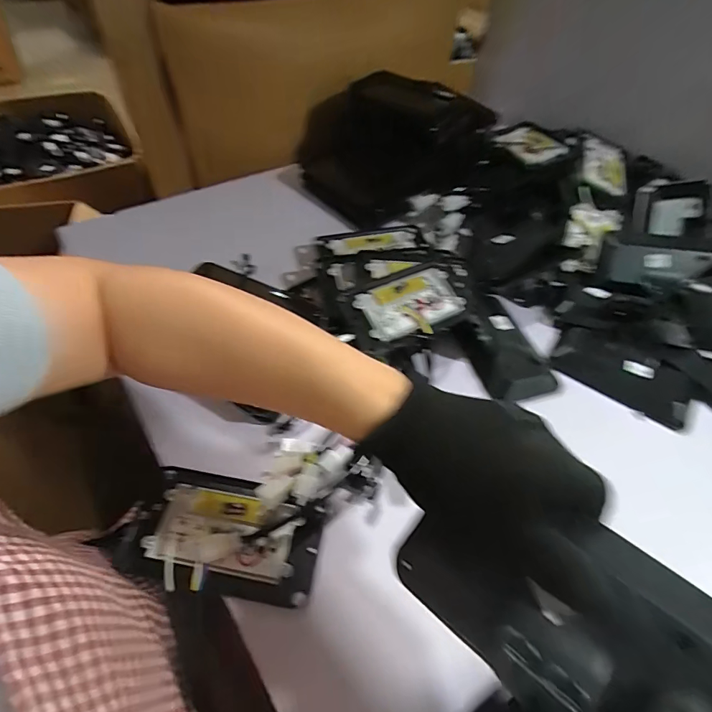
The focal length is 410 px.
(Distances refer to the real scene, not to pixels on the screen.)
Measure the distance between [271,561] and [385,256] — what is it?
1.187 feet

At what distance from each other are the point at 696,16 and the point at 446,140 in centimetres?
70.1

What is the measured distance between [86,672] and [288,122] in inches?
41.69

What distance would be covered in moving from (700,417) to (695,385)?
3.8 centimetres

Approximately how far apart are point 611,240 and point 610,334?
14.4 cm

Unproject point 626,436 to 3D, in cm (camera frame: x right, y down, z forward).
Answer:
(28.9, 8.6, 43.9)

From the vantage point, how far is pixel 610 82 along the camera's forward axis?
2.988 feet

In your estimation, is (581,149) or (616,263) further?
(581,149)

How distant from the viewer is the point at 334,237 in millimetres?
570

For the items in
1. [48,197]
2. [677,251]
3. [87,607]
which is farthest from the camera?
[48,197]

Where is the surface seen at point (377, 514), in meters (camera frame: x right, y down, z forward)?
(0.019, 0.138, 0.359)

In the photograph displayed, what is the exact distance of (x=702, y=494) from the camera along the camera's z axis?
0.41 metres

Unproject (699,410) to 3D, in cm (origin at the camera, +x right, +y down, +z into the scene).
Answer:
(37.7, 5.9, 45.0)

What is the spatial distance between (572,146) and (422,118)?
256mm

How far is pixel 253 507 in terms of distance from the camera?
35.4 cm

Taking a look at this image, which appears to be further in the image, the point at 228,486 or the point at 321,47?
the point at 321,47

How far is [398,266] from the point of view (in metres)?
0.50

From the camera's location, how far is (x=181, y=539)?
33.5 cm

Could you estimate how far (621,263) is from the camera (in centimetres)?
54.3

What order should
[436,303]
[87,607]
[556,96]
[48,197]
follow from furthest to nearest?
[48,197] → [556,96] → [436,303] → [87,607]

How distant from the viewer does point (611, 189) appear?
24.76 inches

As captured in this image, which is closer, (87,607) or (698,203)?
(87,607)

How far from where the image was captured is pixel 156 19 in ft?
2.10
